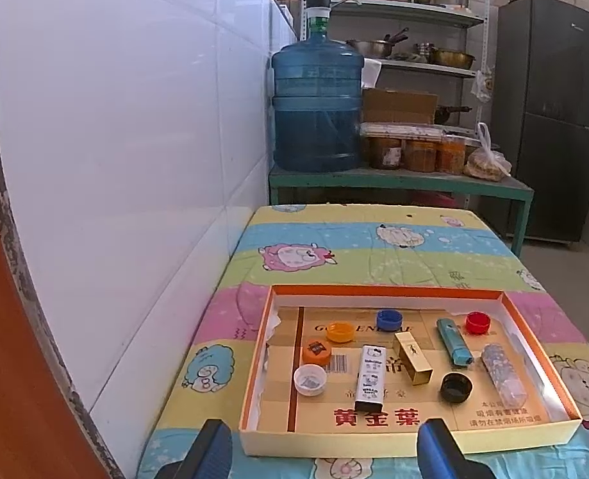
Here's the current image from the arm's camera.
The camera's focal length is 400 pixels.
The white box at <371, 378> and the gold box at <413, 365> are 4.4 cm apart.
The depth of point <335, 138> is 113.5 cm.
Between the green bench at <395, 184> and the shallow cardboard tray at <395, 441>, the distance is 93.8 cm.
